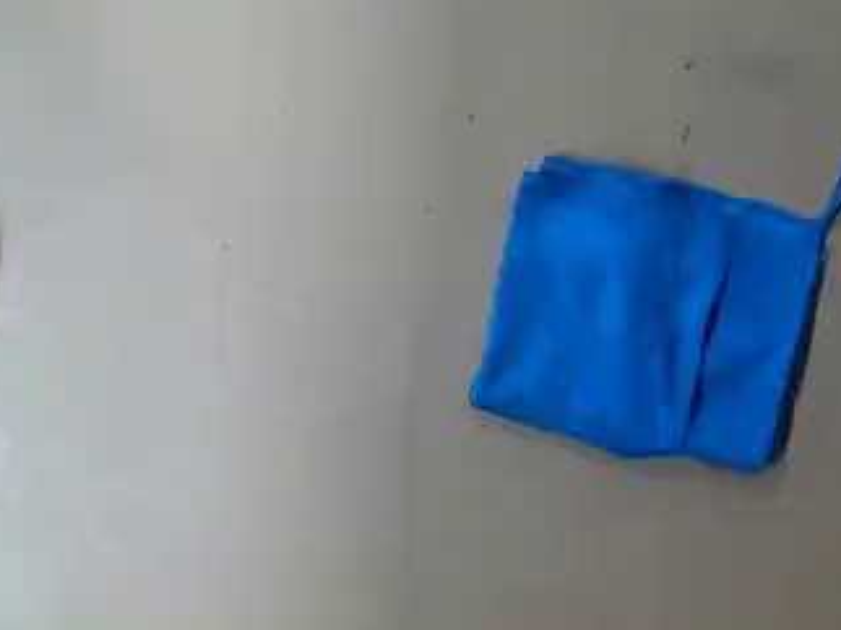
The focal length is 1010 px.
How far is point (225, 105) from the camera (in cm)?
55.5
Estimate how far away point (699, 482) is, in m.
0.568
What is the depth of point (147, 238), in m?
0.566
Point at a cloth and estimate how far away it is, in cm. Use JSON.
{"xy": [654, 295], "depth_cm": 54.5}
